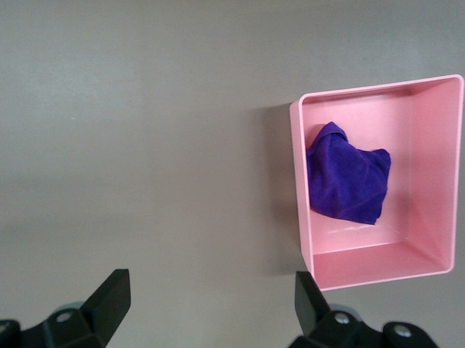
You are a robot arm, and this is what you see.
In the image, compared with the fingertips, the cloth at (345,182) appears higher.
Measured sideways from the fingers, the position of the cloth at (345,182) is 211 mm right.
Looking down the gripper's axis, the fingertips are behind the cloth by 336 mm.
